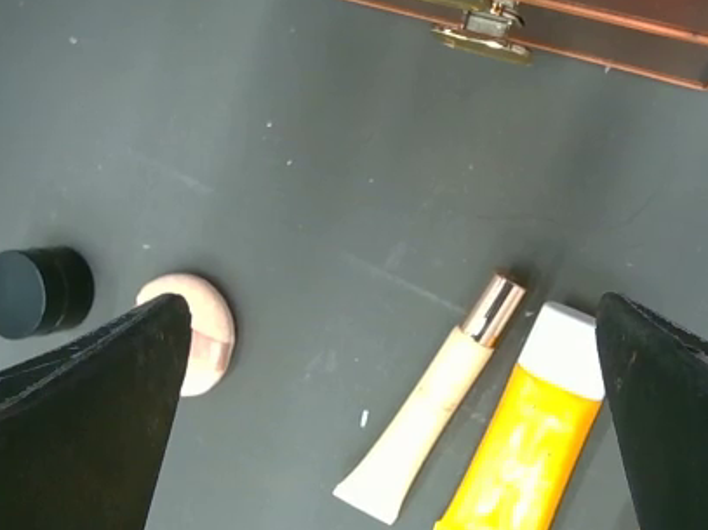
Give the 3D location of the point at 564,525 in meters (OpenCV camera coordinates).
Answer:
(0.087, 0.108, 0.282)

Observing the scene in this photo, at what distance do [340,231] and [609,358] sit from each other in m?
0.189

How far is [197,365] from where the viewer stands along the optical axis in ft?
1.097

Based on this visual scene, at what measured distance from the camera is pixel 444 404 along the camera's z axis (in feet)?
0.940

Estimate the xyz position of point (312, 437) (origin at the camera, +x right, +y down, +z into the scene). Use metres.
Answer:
(-0.019, 0.080, 0.327)

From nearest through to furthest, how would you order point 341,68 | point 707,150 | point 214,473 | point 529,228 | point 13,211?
point 707,150
point 529,228
point 341,68
point 214,473
point 13,211

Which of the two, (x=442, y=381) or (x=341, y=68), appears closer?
(x=442, y=381)

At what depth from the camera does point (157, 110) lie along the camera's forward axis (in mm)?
351

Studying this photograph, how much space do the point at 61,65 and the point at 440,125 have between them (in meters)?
0.218

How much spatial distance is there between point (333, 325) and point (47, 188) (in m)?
0.184

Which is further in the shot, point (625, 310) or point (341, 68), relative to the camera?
point (341, 68)

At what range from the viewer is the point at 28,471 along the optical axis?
3.54 inches

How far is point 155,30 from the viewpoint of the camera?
34.8 cm

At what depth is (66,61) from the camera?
0.372 meters

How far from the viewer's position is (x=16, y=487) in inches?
3.44

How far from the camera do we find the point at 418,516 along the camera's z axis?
0.308 meters

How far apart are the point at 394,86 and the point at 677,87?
4.66 inches

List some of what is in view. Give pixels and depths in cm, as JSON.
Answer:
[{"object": "black disc", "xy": [33, 291], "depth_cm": 34.8}]
